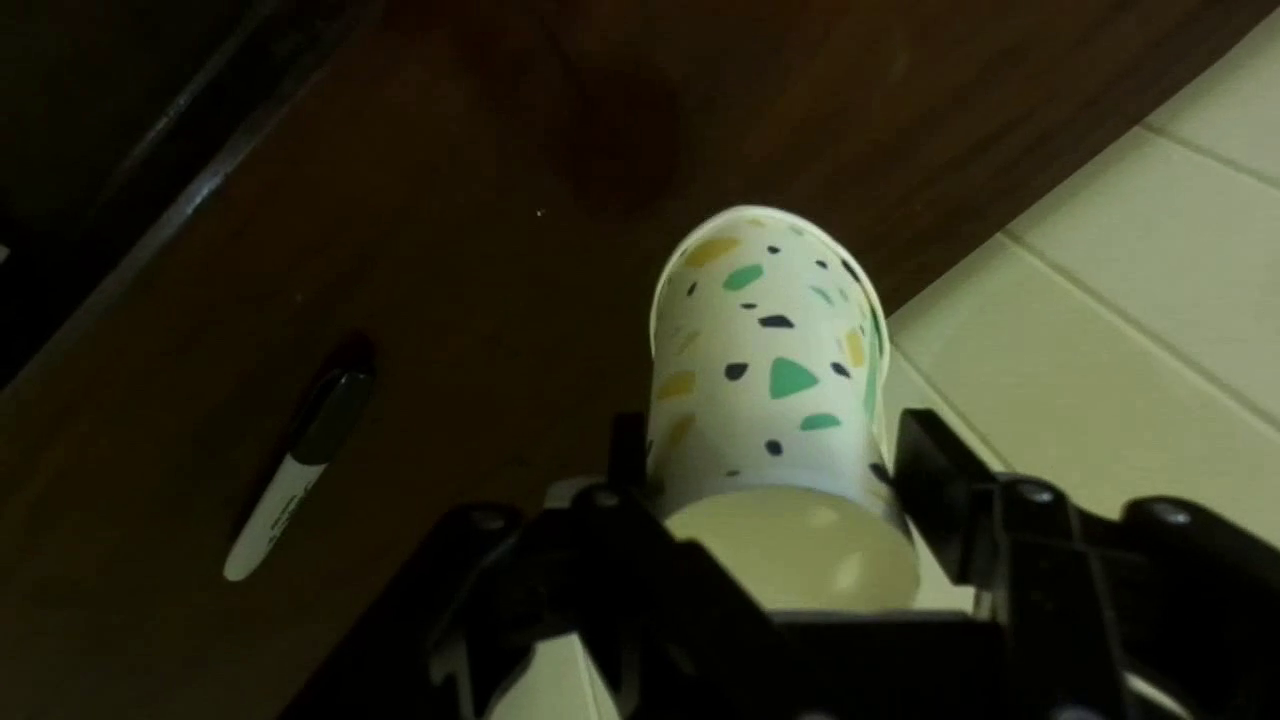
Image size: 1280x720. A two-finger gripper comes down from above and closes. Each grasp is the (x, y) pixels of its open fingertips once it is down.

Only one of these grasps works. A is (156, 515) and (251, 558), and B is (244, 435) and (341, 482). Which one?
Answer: B

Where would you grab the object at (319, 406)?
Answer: [[245, 459], [330, 482]]

